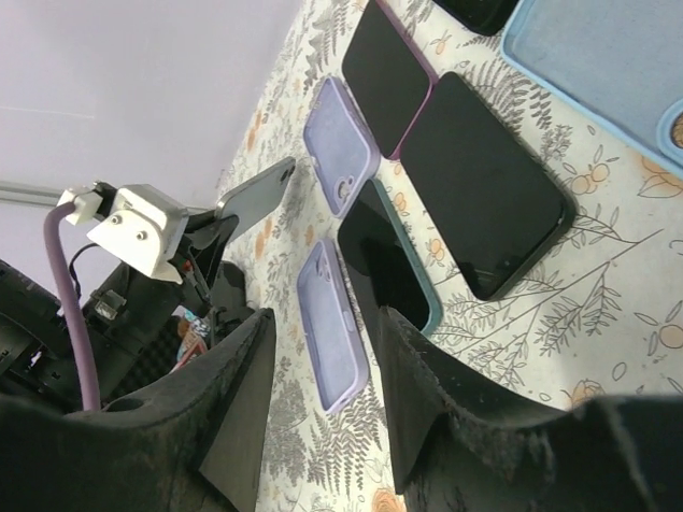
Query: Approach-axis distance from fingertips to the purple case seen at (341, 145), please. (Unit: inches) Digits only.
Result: 11.1
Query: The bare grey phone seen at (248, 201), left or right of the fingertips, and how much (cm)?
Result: left 8.0
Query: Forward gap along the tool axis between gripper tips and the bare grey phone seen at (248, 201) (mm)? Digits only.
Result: 270
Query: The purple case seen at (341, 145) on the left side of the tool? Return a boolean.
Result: False
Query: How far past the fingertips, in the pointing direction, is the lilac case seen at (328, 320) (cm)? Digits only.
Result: 15.6
